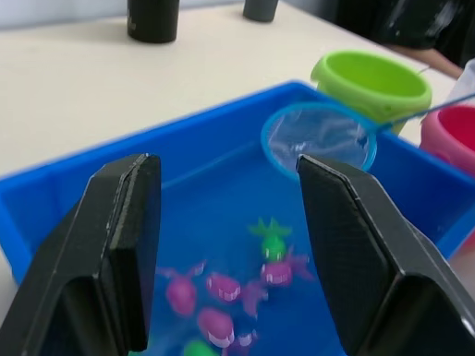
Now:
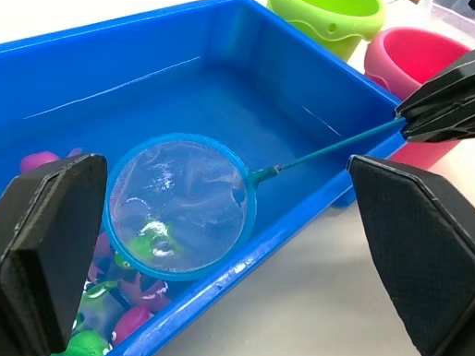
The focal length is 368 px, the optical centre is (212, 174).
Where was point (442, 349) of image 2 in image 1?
on the gripper
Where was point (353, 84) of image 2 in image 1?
[417, 161]
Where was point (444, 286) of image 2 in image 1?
on the gripper
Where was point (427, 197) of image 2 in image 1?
on the gripper
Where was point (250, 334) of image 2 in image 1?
out of view
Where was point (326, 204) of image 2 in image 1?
hidden
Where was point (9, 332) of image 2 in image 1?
on the gripper
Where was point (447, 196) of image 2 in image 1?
on the gripper
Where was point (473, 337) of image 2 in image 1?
on the gripper
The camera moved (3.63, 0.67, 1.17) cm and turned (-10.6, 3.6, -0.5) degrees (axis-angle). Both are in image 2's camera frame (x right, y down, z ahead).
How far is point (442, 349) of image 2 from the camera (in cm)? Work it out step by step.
Match in image 1: it moves with the camera, so can't triangulate
Estimated depth ≈ 6.6 cm
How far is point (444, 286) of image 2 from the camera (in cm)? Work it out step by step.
Match in image 1: it moves with the camera, so can't triangulate
Estimated depth ≈ 6.4 cm
